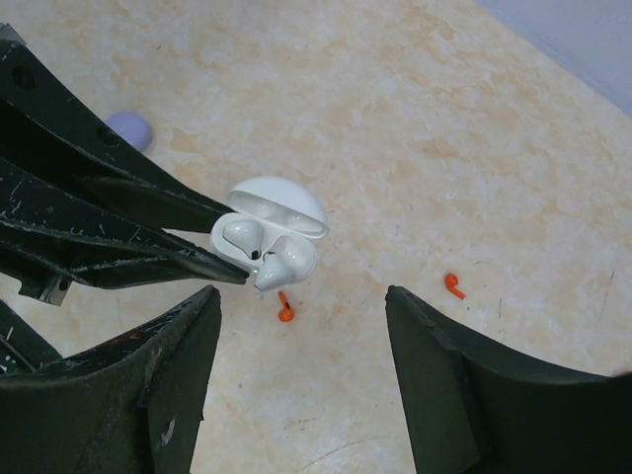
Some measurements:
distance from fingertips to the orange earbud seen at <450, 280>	32.3 centimetres
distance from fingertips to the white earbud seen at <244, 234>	3.7 centimetres
